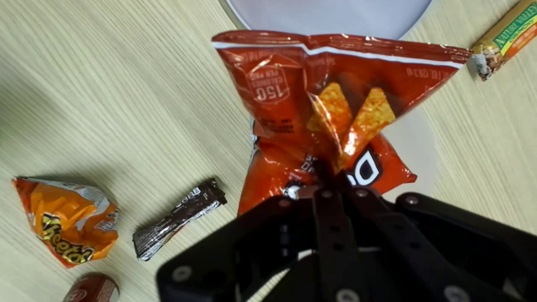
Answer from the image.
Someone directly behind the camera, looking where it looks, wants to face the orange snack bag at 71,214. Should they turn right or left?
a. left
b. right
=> a
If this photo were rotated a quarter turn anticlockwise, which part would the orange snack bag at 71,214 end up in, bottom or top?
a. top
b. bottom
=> b
